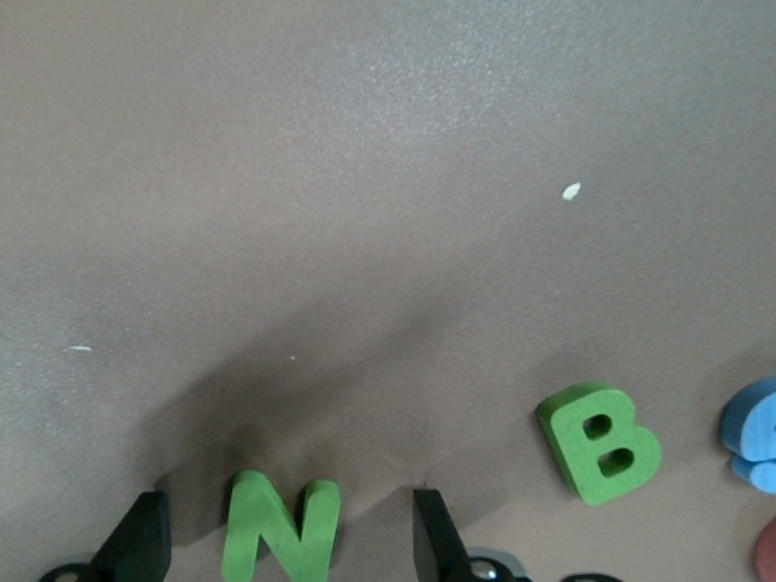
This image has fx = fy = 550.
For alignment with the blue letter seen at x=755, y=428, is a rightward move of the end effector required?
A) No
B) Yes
B
